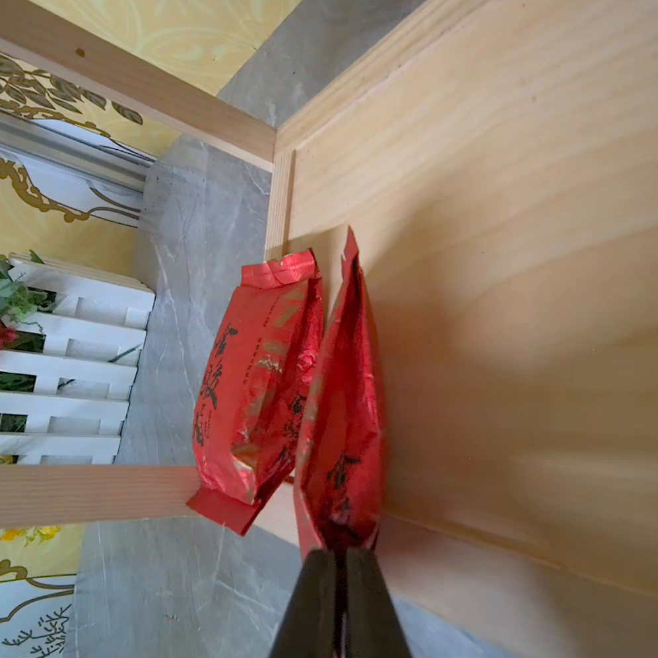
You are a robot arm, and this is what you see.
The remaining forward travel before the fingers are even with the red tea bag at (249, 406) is 6.6cm.
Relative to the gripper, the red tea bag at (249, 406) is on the left.
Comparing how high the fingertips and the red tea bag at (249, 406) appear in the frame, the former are lower.
